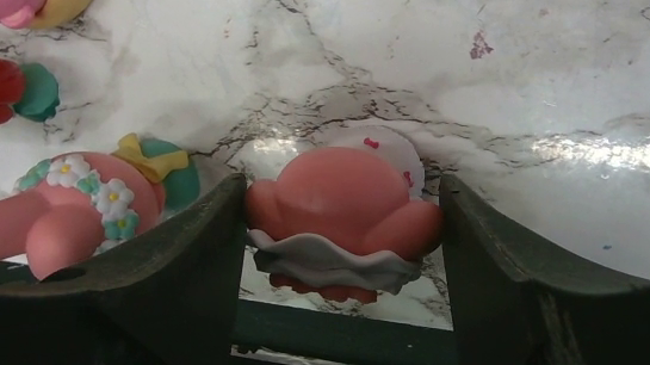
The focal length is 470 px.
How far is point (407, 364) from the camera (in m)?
0.19
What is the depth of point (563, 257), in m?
0.08
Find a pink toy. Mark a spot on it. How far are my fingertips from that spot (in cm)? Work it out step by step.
Where the fingertips would meet: at (346, 188), depth ≈ 14.9 cm
Pink toy: at (345, 228), depth ≈ 12.1 cm
Ahead = object depth − fingertip depth = 12.1 − 14.9 = -2.8 cm
Right of the fingertips ≈ 0.1 cm
Down from the fingertips ≈ 0.7 cm
Straight-line distance = √(ahead² + right² + down²) = √((-2.8)² + 0.1² + 0.7²) = 2.9 cm
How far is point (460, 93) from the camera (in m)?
0.16
